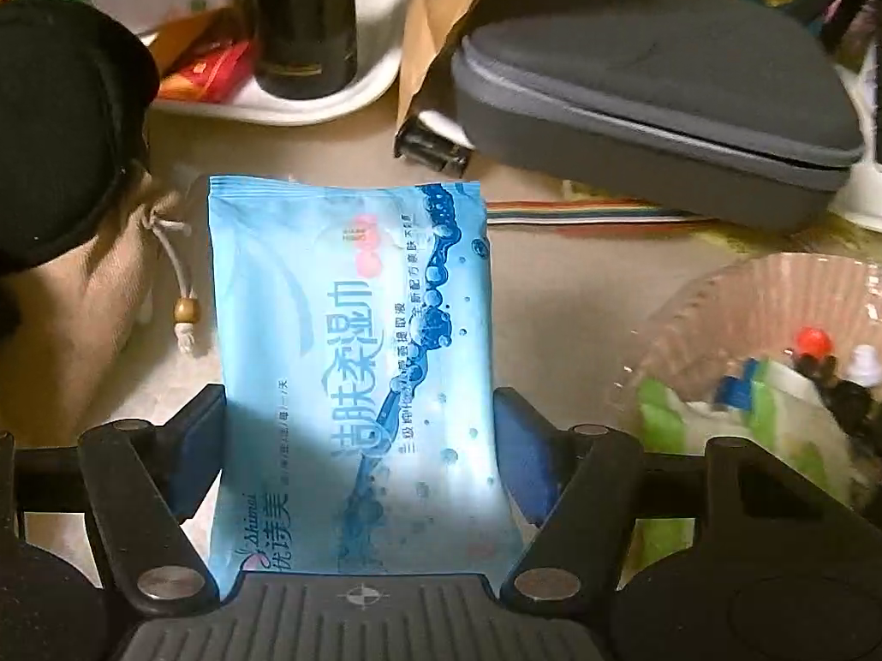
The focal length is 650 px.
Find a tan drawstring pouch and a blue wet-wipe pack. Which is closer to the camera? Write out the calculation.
Tan drawstring pouch: pixel (98, 276), depth ≈ 26.4 cm
Blue wet-wipe pack: pixel (359, 337), depth ≈ 13.6 cm
Compare the depths: 13.6 < 26.4
Closer to the camera: blue wet-wipe pack
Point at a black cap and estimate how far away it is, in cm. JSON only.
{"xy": [20, 131], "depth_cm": 25.2}
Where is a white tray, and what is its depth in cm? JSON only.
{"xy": [286, 105], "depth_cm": 37.4}
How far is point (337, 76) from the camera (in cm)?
37.1
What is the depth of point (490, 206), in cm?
31.9
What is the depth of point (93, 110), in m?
0.256
